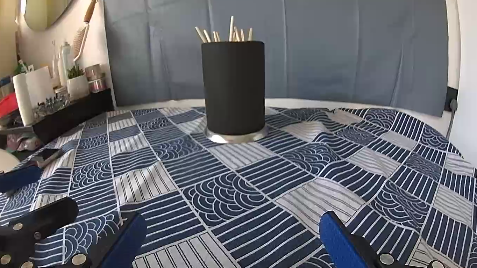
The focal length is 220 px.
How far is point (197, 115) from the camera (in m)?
0.497
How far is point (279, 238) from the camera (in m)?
0.173
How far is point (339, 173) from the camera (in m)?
0.253
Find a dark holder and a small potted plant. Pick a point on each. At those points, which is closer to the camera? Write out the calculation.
Dark holder: pixel (233, 66), depth ≈ 30.5 cm
Small potted plant: pixel (77, 85), depth ≈ 54.9 cm
Comparison: 30.5 < 54.9
Answer: dark holder
